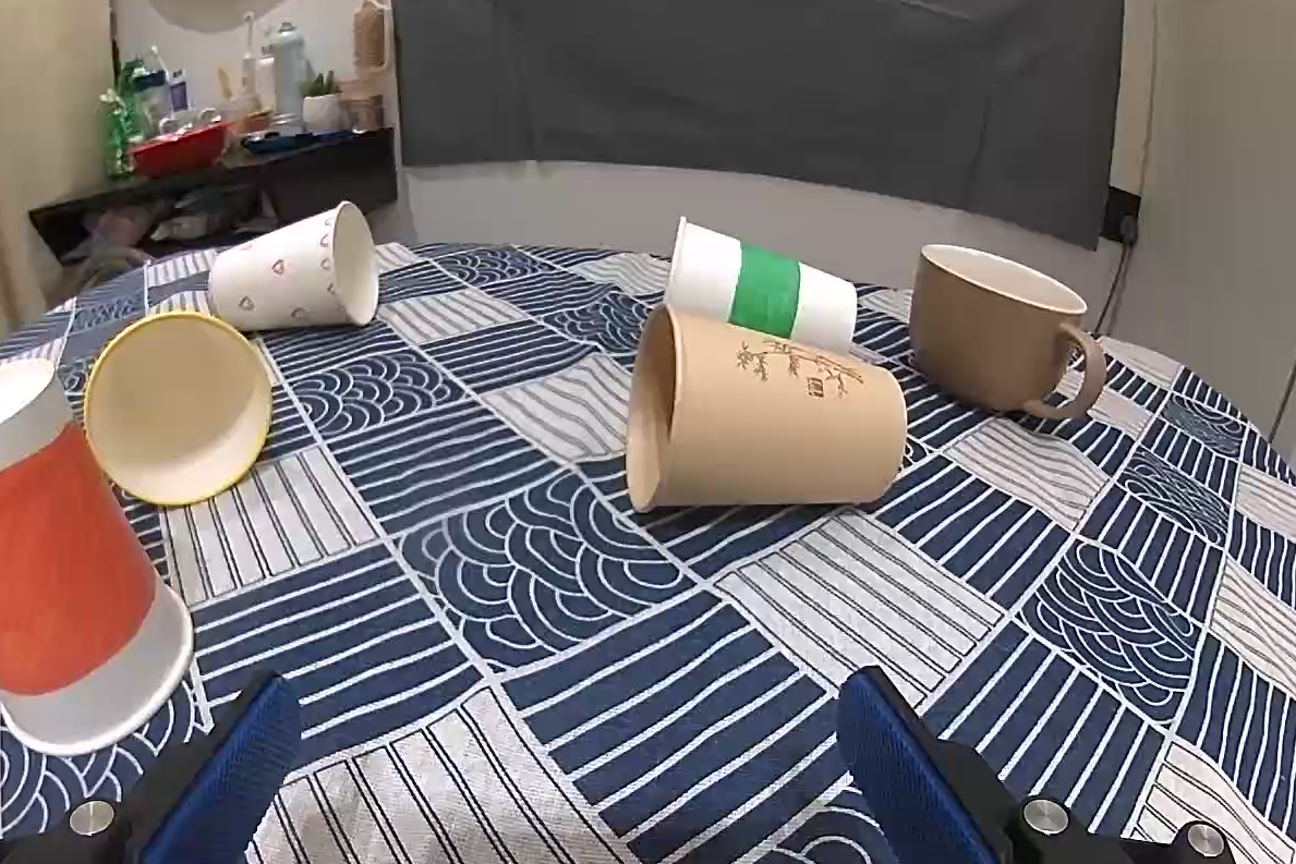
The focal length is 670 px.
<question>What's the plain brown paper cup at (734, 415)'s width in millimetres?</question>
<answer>I'd say 54 mm.</answer>
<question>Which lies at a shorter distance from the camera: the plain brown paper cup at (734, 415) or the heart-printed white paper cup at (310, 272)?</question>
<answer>The plain brown paper cup is the nearer one.</answer>
